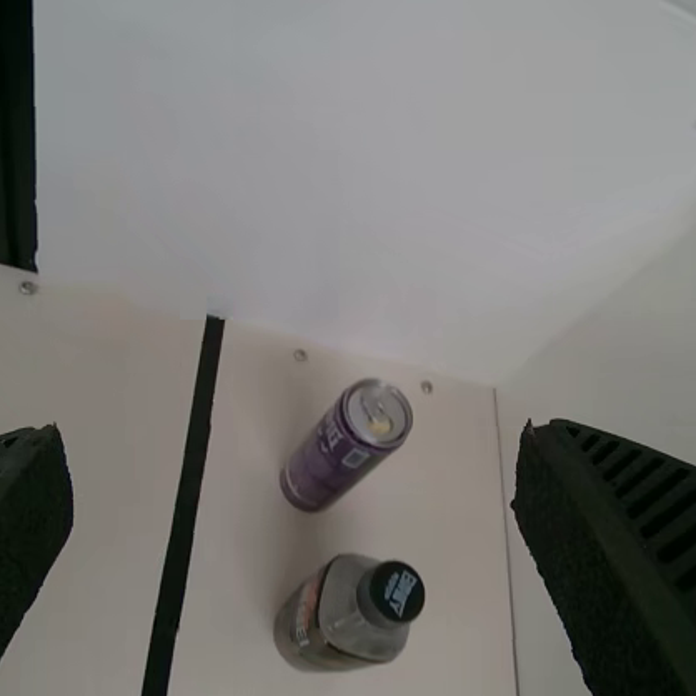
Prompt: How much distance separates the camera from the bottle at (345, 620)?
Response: 41.2 cm

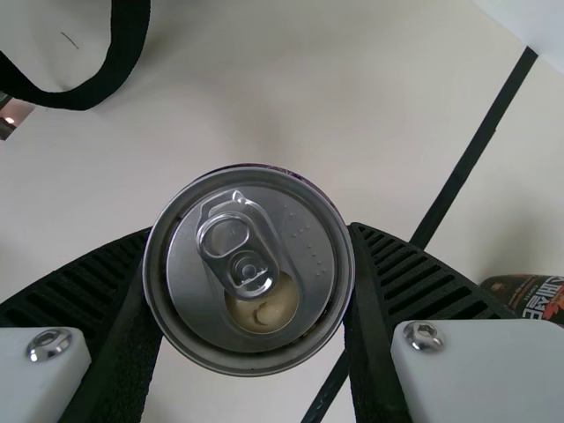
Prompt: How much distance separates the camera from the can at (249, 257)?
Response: 8.6 cm

